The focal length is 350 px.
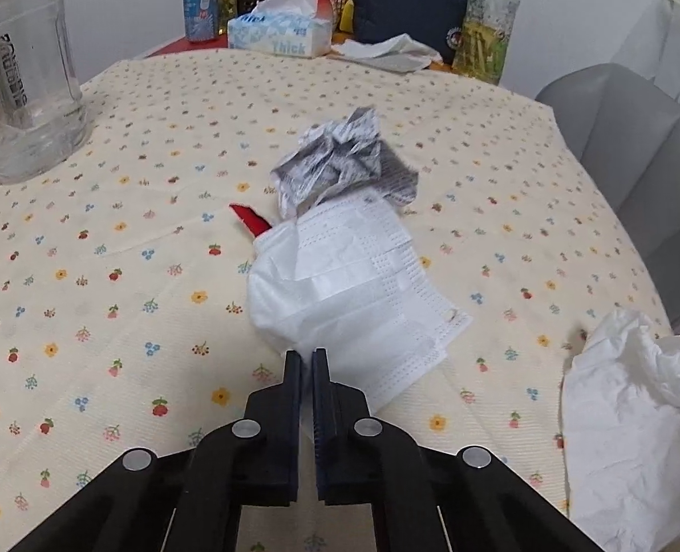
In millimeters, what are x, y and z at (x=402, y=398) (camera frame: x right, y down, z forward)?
(26, 50, 137)

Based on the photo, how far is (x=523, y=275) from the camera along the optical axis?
0.195 metres

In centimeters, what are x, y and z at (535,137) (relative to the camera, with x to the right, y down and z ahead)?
(24.3, -16.5, 35.8)

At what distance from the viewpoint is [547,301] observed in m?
0.184

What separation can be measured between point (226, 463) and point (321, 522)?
0.064 m

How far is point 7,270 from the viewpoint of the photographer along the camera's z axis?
143 mm

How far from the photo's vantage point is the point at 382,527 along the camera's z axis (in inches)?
2.08

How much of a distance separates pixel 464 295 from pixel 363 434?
12.0 centimetres

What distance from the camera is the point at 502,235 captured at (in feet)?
0.709

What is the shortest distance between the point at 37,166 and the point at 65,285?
158mm

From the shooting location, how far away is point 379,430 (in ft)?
0.259

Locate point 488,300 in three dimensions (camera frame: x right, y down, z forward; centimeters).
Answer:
(8.0, 1.3, 17.8)

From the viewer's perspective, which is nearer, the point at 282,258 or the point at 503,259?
the point at 282,258

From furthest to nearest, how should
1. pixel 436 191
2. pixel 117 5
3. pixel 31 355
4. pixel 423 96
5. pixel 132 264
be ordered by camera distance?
pixel 117 5 > pixel 423 96 > pixel 436 191 > pixel 132 264 > pixel 31 355

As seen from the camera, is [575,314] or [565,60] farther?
[565,60]

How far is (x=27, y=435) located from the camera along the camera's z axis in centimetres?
9.3

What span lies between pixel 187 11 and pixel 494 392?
69.9 cm

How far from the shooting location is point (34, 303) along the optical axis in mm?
135

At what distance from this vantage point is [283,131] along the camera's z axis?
0.268 metres

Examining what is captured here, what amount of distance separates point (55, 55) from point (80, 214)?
15.5cm

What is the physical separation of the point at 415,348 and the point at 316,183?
3.47 inches

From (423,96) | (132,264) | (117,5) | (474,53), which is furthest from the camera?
(117,5)

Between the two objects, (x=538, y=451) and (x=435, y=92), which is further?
(x=435, y=92)
